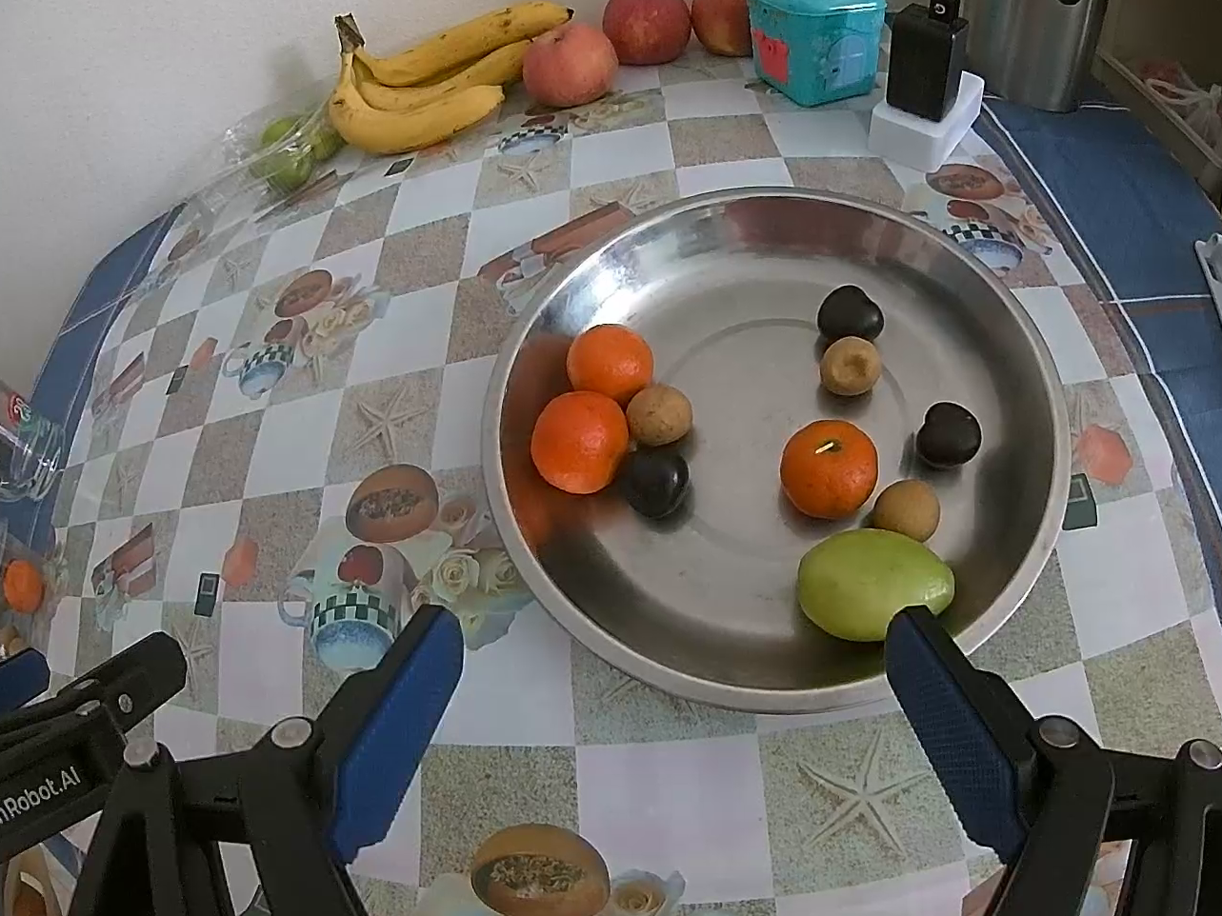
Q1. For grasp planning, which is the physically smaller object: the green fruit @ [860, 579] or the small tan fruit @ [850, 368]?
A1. small tan fruit

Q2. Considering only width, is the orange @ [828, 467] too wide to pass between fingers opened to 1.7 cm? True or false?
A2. True

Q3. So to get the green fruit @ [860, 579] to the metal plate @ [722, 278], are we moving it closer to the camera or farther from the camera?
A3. farther

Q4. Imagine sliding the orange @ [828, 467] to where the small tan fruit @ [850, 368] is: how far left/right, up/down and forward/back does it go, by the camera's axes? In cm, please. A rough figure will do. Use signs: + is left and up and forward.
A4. -2, 4, 3

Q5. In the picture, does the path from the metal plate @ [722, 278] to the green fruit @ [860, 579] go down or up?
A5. down

